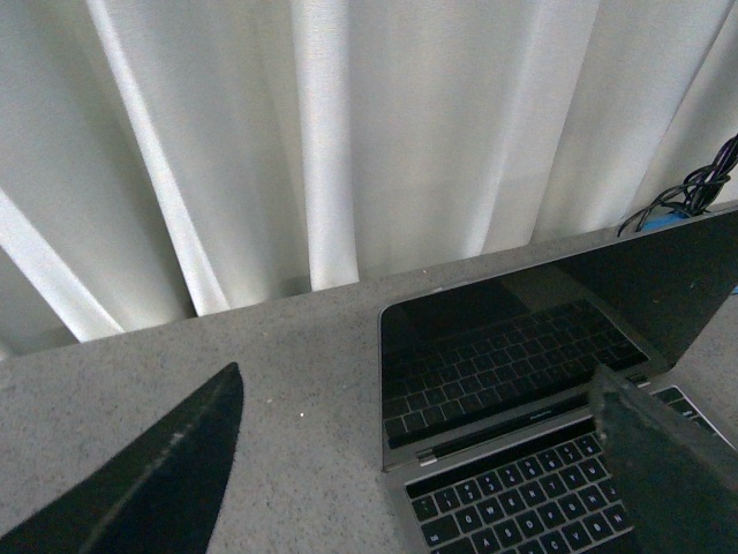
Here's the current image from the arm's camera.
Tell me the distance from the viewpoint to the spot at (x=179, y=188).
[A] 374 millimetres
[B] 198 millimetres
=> [A] 374 millimetres
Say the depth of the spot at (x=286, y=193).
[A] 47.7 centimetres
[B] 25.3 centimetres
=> [A] 47.7 centimetres
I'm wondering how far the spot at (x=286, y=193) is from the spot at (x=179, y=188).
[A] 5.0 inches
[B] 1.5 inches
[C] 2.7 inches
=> [A] 5.0 inches
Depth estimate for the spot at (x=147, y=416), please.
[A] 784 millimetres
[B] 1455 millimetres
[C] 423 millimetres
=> [C] 423 millimetres
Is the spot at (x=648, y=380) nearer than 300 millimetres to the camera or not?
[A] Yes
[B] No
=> [B] No
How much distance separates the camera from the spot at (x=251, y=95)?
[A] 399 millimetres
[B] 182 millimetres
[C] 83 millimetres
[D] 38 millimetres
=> [A] 399 millimetres
